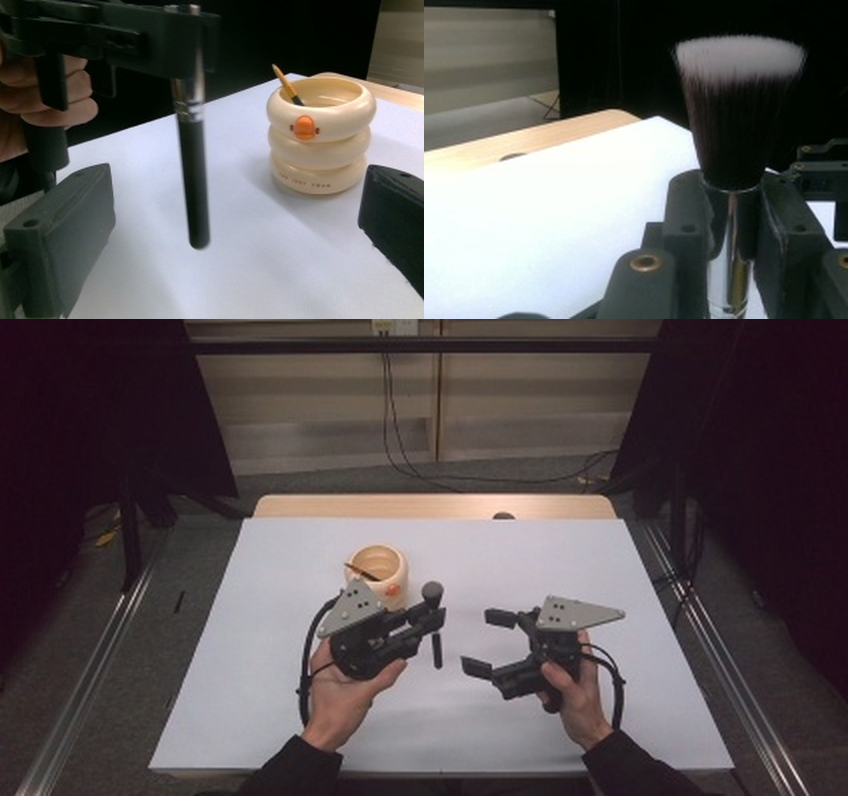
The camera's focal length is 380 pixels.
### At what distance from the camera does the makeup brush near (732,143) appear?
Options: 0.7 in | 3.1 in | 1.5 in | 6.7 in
3.1 in

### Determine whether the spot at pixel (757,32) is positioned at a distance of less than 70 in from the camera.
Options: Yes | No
Yes

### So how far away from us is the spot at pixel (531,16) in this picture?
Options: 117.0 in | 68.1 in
68.1 in

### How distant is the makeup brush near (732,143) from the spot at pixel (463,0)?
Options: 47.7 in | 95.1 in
47.7 in

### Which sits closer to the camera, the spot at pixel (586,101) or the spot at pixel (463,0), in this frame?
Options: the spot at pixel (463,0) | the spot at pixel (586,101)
the spot at pixel (463,0)

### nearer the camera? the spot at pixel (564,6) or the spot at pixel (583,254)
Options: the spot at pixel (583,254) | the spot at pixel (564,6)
the spot at pixel (583,254)

